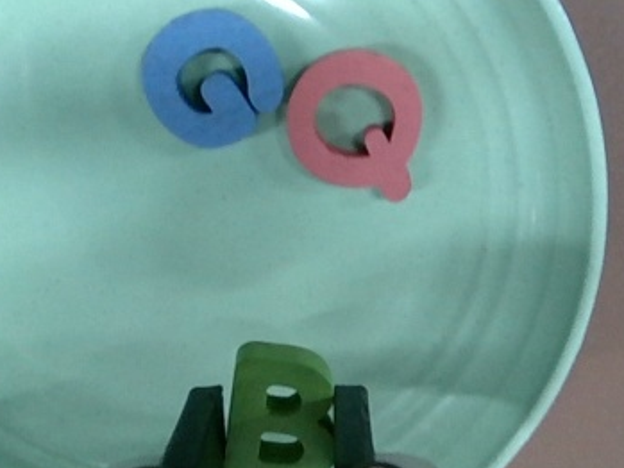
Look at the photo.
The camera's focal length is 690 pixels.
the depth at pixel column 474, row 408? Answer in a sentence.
In this image, the depth of pixel column 474, row 408 is roughly 6.8 in.

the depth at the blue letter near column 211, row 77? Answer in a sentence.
In this image, the depth of the blue letter near column 211, row 77 is roughly 6.1 in.

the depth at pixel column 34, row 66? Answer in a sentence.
In this image, the depth of pixel column 34, row 66 is roughly 6.2 in.

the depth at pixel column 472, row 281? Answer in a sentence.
In this image, the depth of pixel column 472, row 281 is roughly 6.7 in.

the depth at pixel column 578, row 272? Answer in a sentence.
In this image, the depth of pixel column 578, row 272 is roughly 6.1 in.

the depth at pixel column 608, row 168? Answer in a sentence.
In this image, the depth of pixel column 608, row 168 is roughly 6.7 in.

